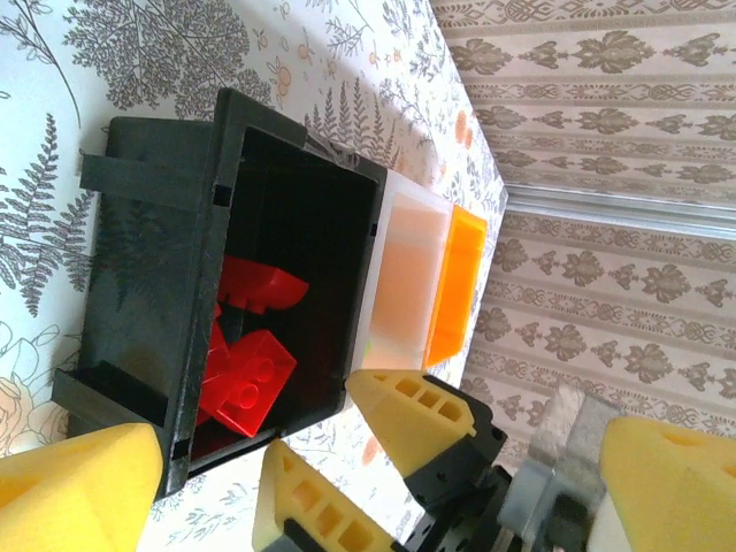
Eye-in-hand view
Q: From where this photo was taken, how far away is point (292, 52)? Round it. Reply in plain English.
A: Around 0.27 metres.
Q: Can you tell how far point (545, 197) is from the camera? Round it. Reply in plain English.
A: I'd estimate 0.85 metres.
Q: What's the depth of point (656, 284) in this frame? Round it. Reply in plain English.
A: It's roughly 0.77 metres from the lens.
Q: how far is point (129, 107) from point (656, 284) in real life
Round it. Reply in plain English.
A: It's about 0.84 metres.
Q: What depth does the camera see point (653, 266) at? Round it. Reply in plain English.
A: Estimated at 0.78 metres.
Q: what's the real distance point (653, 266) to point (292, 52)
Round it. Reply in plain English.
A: That's roughly 0.75 metres.
